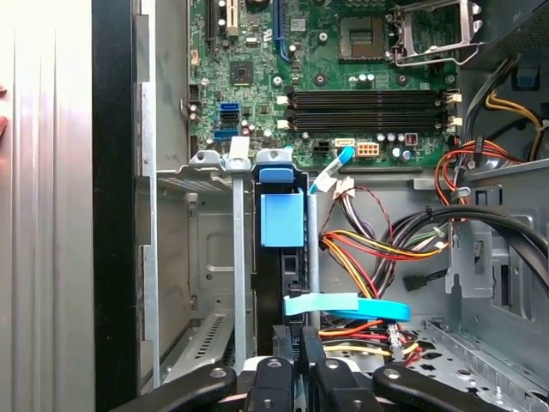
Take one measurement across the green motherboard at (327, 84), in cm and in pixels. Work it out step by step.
Real size ≈ 24.0 cm
Edges: (190, 84), (454, 84)
Size in the image = 454 − 190 = 264 px
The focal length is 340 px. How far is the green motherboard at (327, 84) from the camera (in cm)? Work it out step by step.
Distance from the camera = focal length × real size ÷ size in the image = 340 × 24.0 ÷ 264 = 30.9 cm
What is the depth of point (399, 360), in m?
0.151
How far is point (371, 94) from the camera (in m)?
0.304
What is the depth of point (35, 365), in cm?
32.8
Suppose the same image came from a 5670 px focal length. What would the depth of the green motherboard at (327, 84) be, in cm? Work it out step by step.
Distance from the camera = focal length × real size ÷ size in the image = 5670 × 24.0 ÷ 264 = 515.5 cm
